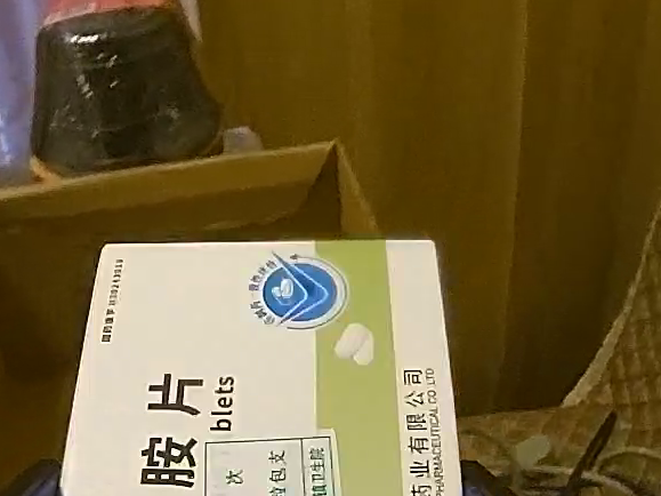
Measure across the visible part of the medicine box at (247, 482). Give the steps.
Physical size: about 6.3 cm
Endpoints: (61, 477), (461, 488)
Size in pixels = sqrt((461 - 61)^2 + (488 - 477)^2) = 400 px
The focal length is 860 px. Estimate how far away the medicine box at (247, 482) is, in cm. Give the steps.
Depth = focal length * physical size / size in pixels = 860 * 6.3 / 400 = 13.5 cm
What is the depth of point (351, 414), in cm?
13.6
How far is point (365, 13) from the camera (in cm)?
71.6
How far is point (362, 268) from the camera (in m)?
0.155
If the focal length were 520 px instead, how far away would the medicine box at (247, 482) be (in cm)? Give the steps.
Depth = focal length * physical size / size in pixels = 520 * 6.3 / 400 = 8.2 cm
